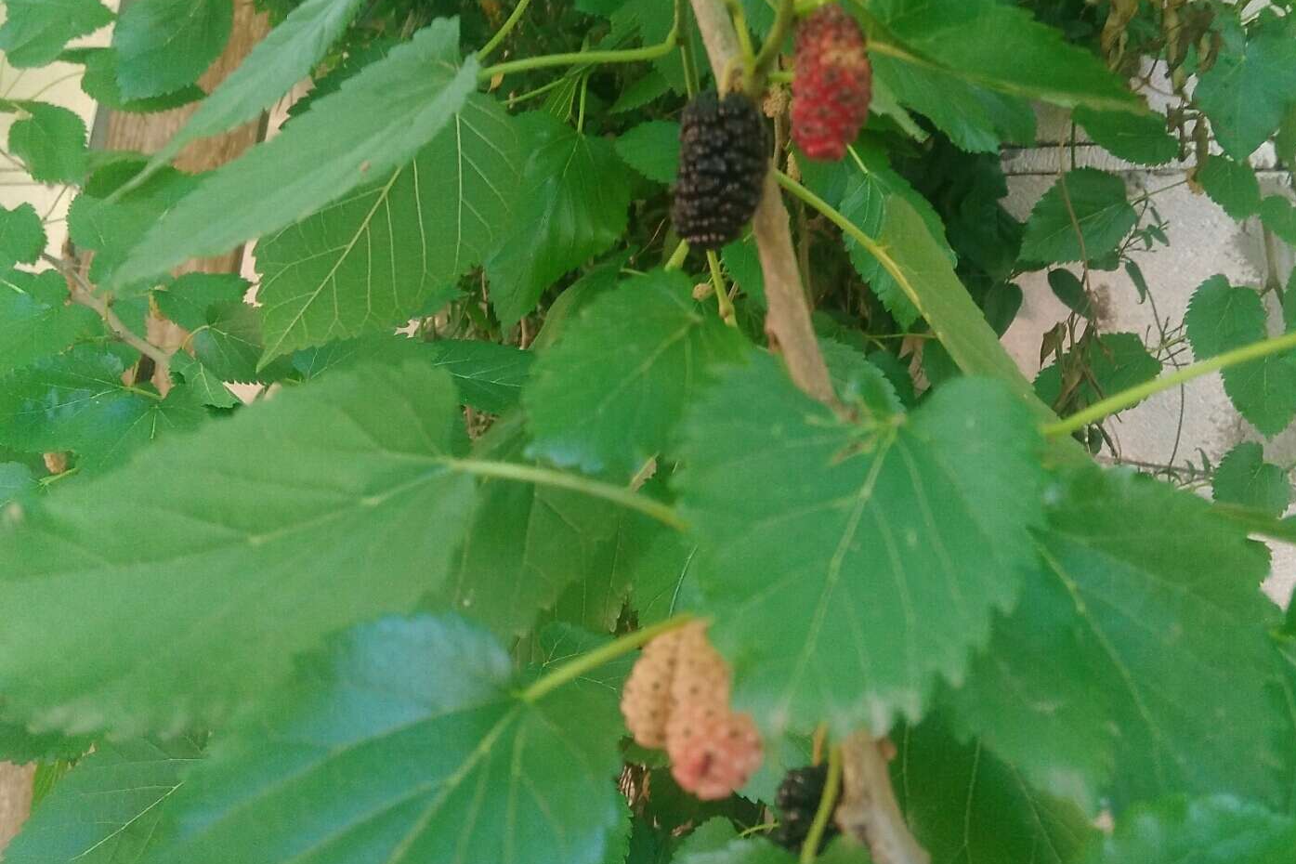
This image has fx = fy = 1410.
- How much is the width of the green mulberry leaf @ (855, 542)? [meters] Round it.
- 0.04 m
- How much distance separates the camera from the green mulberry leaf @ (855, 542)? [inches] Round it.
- 6 in
